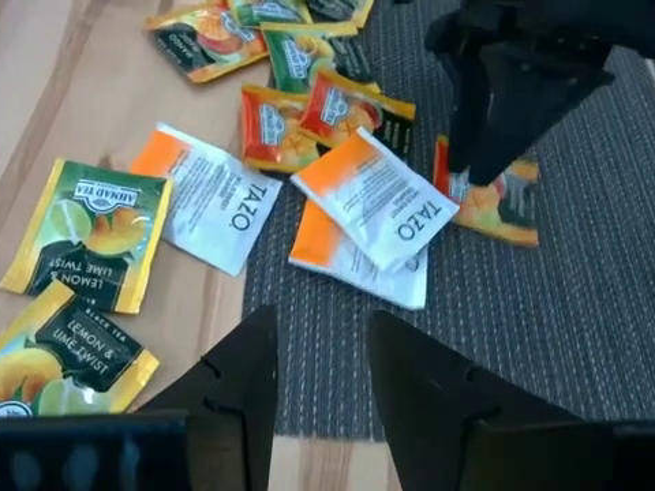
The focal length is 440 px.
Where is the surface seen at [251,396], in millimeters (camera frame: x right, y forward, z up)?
(-12, 67, -23)

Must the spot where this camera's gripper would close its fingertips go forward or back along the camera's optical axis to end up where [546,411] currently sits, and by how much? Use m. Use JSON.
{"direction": "back", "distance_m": 0.046}

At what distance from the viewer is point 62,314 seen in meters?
0.196

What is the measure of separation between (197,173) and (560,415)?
8.83 inches

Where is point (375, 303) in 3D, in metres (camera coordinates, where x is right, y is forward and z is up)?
(0.027, 0.252, -0.033)

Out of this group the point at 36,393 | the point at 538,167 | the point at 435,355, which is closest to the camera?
the point at 435,355

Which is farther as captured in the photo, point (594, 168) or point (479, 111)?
point (594, 168)

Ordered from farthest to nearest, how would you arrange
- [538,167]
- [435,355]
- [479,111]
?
1. [538,167]
2. [479,111]
3. [435,355]

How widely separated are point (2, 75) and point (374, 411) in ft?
0.932

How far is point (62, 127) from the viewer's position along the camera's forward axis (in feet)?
0.790

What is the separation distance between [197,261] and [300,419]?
96mm

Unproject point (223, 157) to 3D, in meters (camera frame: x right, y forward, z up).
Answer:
(-0.062, 0.259, 0.052)

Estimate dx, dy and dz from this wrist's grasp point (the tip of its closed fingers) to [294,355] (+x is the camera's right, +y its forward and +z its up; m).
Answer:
(-0.018, 0.115, -0.036)

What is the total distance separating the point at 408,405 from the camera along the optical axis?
0.082 metres

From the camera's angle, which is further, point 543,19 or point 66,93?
point 66,93

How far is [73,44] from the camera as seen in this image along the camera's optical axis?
26.8 cm

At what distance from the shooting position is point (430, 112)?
1.086ft

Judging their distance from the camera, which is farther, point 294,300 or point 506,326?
point 506,326

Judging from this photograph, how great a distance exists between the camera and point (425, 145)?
31.4cm

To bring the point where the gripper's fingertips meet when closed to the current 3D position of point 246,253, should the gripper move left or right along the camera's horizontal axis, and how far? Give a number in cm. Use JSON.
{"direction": "left", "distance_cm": 4.5}

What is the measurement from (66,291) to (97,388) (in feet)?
0.161

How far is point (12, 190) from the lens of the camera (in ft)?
0.712

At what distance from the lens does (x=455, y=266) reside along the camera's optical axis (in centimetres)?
27.8

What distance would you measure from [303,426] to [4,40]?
0.287 metres

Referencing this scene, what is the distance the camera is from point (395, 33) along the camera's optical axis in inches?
14.19

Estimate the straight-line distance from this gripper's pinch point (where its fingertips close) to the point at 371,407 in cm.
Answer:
13.3

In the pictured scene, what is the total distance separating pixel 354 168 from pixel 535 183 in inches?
5.64
